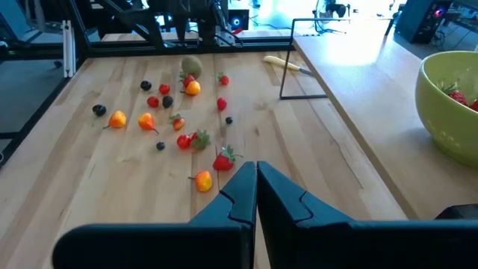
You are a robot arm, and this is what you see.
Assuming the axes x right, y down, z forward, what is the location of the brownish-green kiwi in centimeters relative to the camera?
(-11.1, -17.2, 61.0)
